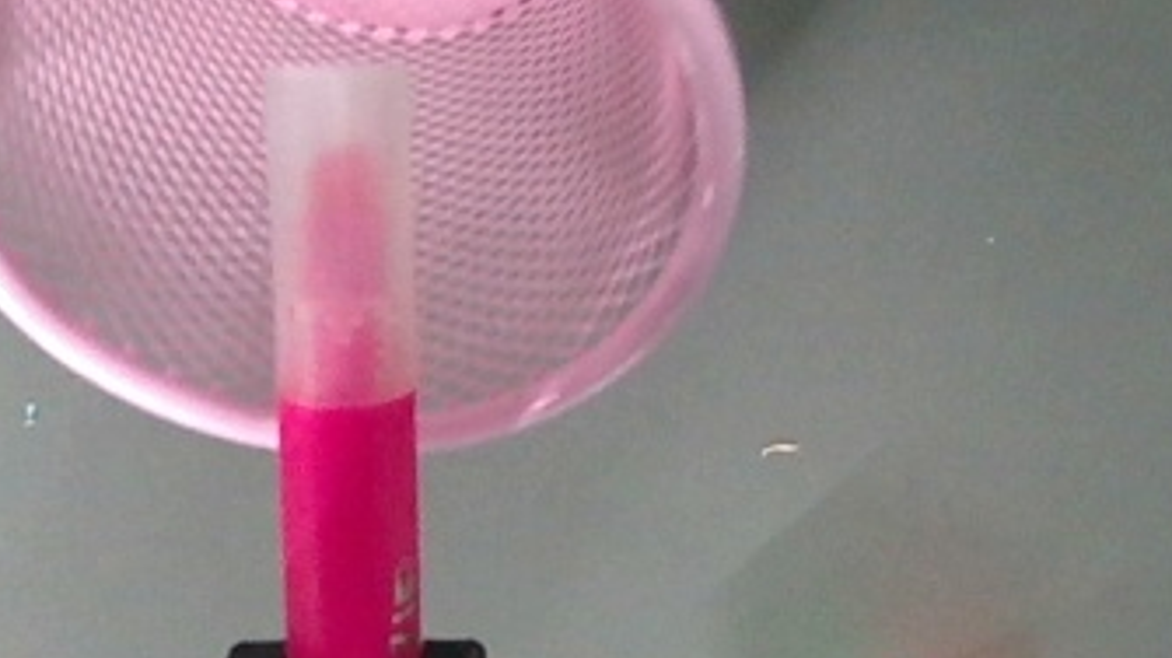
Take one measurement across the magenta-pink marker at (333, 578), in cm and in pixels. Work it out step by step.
Real size ≈ 1.4 cm
Edge pixels: (286, 580), (418, 576)
Size in the image = √((418 - 286)² + (580 - 576)²) = 132 px
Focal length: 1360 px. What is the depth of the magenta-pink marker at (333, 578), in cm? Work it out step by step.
Distance = focal length × real size / size in the image = 1360 × 1.4 / 132 = 14.4 cm
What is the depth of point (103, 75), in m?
0.18
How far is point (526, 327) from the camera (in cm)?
17.3
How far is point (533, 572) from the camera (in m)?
0.35
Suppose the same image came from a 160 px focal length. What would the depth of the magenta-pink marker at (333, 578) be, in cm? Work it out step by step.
Distance = focal length × real size / size in the image = 160 × 1.4 / 132 = 1.7 cm
